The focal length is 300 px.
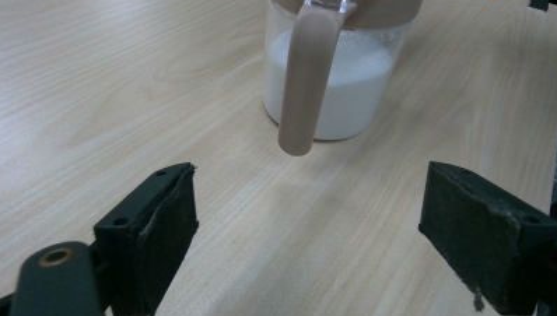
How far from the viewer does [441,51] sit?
0.286m

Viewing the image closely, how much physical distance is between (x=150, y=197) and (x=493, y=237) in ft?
0.261

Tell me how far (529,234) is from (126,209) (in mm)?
86

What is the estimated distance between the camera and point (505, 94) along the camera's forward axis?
0.246 metres

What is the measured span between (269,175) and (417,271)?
0.089 metres

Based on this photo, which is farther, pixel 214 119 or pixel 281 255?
pixel 214 119

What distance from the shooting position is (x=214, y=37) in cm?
26.8

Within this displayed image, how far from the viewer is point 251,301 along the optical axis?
0.420 ft

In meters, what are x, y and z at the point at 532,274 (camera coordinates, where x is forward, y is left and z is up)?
(0.062, -0.053, -0.025)

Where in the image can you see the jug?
[332,87]

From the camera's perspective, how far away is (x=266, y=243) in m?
0.146

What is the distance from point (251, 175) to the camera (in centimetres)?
17.1

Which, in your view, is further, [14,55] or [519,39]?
[519,39]

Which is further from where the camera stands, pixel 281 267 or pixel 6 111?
pixel 6 111

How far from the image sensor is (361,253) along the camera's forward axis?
0.480ft

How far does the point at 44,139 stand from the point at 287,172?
14.2 centimetres

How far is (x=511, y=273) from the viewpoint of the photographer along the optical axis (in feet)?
0.206

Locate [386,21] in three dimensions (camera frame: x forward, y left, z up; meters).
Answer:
(0.131, -0.048, 0.060)
